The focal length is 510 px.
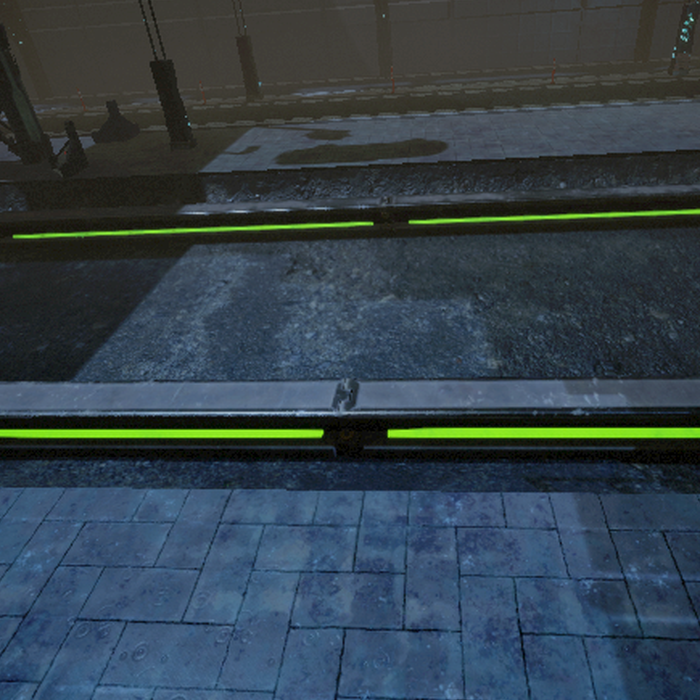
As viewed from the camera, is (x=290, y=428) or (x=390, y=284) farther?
(x=390, y=284)

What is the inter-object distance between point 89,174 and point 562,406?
14.1 metres

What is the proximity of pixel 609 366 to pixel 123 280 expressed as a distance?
31.9ft

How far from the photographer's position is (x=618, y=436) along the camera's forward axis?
20.0ft

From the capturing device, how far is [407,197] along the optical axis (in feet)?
38.6

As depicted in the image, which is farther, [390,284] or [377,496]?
[390,284]

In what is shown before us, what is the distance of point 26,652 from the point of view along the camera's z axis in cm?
419

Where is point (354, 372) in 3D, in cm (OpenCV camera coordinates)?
(11, 31, 801)

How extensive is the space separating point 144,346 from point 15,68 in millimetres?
11651

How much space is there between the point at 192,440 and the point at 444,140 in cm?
1112

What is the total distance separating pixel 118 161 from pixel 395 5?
50.7 ft

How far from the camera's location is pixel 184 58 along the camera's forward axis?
25543 mm

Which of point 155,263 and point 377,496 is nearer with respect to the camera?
point 377,496

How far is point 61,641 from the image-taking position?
421 centimetres

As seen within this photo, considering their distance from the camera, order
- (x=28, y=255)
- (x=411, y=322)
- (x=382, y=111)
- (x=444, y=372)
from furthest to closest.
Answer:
1. (x=382, y=111)
2. (x=28, y=255)
3. (x=411, y=322)
4. (x=444, y=372)

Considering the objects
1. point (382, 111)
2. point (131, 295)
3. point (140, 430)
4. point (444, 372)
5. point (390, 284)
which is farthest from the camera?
point (382, 111)

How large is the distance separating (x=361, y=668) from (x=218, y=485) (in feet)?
9.98

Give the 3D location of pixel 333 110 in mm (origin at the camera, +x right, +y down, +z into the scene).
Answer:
(-558, -9109, 18789)

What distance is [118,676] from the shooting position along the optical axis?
13.0 feet

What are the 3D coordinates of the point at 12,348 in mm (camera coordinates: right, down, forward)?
(-5927, -97, 9707)

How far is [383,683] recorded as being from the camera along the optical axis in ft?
12.0

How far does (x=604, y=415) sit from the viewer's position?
572cm

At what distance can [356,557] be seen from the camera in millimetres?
4383
